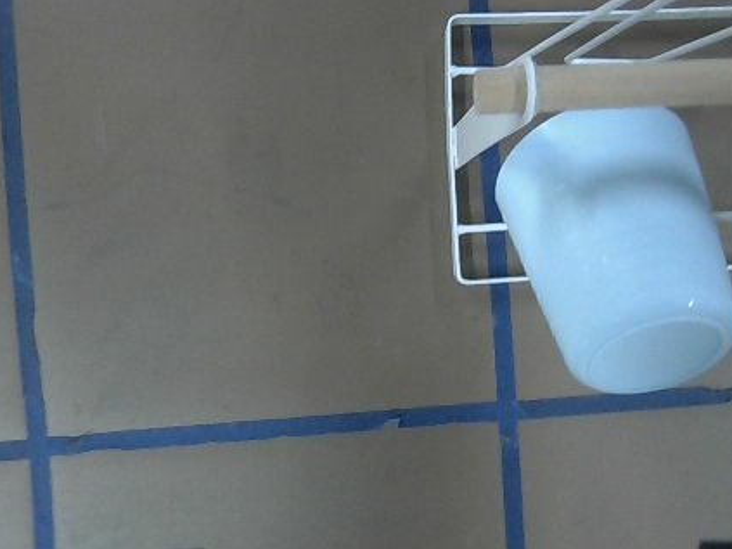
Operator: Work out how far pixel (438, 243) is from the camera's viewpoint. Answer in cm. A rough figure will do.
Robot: 41 centimeters
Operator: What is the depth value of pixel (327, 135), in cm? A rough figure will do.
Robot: 41 centimeters
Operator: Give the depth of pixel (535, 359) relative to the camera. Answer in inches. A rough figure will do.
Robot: 16 inches
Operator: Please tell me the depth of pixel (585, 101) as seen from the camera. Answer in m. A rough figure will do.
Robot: 0.23 meters
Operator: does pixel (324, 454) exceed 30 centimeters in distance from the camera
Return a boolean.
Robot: true
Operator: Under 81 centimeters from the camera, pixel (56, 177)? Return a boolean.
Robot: true
